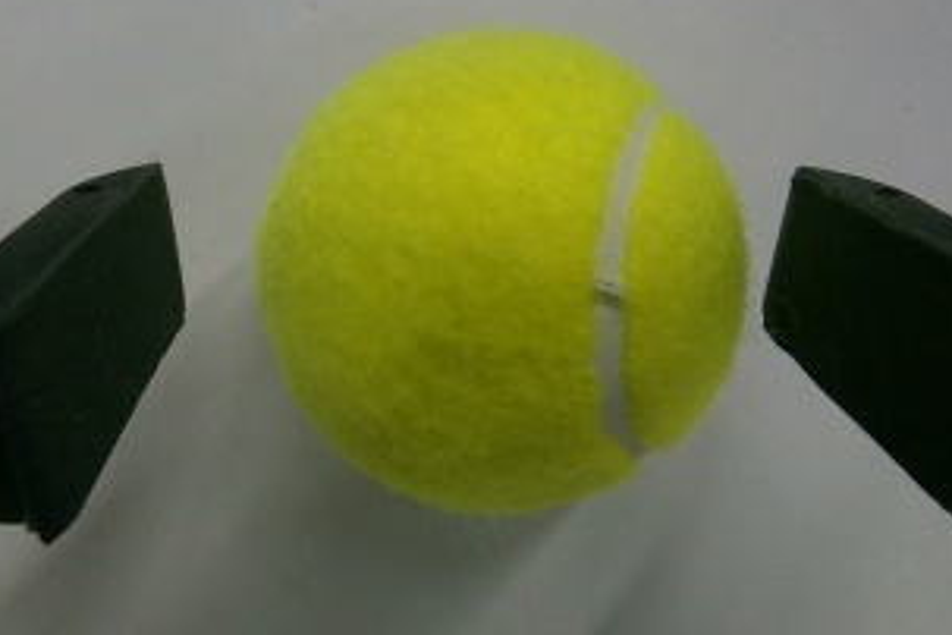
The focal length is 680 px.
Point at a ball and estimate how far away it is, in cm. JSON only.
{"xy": [504, 265], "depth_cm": 6.7}
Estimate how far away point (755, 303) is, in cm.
14.1
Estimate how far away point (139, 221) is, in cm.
8.4
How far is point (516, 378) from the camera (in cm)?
6.8
